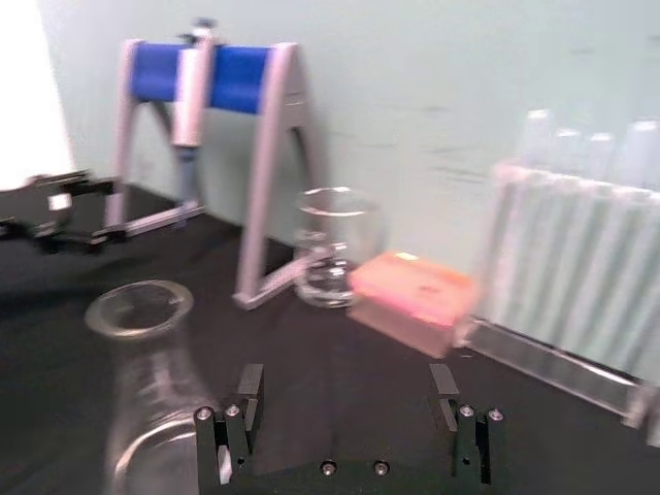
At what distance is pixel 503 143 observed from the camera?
386 mm

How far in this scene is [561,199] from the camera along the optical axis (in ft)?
1.215

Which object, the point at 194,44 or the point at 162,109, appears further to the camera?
the point at 162,109

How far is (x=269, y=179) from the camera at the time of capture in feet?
1.393

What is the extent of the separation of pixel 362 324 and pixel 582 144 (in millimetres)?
267

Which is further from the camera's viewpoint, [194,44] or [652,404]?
[194,44]

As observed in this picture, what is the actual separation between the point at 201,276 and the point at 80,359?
173mm

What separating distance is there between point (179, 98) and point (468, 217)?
0.342m

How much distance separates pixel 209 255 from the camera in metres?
0.570

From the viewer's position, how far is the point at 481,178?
16.21 inches

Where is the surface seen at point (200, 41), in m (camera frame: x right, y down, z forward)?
(-0.136, -0.221, 0.431)

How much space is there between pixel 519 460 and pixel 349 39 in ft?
1.420

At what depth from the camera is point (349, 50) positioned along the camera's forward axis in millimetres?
452

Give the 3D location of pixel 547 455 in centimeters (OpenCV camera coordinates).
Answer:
(16.5, 15.6, 30.1)

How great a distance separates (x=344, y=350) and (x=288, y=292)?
0.393 ft

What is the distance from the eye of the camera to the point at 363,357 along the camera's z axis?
0.394 m

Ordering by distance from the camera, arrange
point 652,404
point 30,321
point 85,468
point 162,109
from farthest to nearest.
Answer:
1. point 162,109
2. point 30,321
3. point 652,404
4. point 85,468

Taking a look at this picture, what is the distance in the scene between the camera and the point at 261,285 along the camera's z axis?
479mm

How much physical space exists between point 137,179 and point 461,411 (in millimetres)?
846

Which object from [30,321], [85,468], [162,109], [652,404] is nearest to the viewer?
[85,468]

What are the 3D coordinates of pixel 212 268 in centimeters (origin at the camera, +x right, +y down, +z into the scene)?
(-15.1, 2.7, 53.7)

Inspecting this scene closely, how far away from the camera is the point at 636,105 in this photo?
31.5cm

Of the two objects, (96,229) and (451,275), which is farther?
(96,229)
